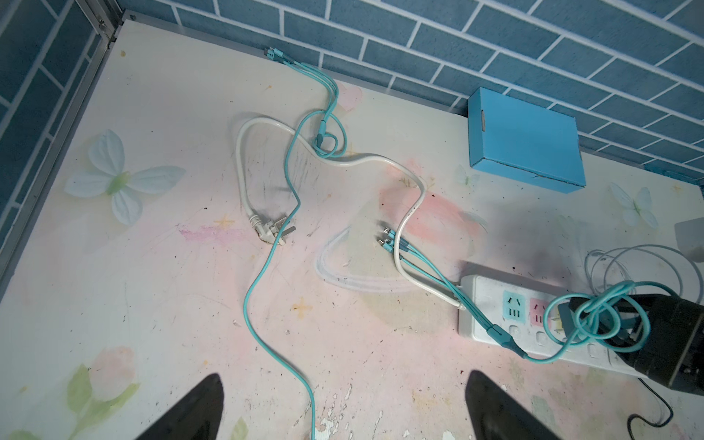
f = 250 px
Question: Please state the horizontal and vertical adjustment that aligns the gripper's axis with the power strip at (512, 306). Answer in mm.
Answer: Move the gripper 219 mm right and 133 mm down.

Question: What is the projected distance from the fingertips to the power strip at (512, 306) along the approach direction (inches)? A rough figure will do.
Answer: Roughly 7 in ahead of the tips.

